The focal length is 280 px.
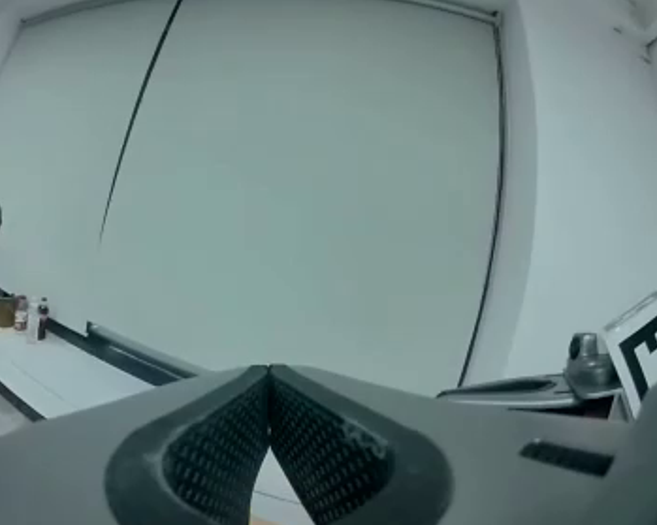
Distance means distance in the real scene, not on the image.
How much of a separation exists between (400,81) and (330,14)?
0.51 meters

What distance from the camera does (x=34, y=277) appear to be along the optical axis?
1075 millimetres

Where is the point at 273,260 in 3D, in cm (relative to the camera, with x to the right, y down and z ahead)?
(-21.7, -0.6, 112.8)

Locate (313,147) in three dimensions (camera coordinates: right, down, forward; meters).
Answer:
(-0.052, -0.479, 1.133)

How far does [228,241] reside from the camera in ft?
3.67

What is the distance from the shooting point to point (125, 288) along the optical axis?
1.10 m

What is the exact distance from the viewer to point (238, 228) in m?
1.12

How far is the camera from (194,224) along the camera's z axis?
1.11 meters

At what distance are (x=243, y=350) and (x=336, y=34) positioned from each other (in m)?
1.51

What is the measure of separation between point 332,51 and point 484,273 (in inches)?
47.19

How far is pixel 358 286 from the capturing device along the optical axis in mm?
1151

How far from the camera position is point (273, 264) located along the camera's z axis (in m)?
1.13

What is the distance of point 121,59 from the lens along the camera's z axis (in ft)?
3.56

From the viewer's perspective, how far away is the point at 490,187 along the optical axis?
1.19 meters

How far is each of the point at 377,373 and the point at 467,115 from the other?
1.18 m

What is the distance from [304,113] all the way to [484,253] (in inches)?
38.32

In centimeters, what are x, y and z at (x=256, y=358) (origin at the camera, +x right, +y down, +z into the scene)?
(-28.2, 40.1, 112.8)

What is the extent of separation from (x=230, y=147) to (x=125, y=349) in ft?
4.10
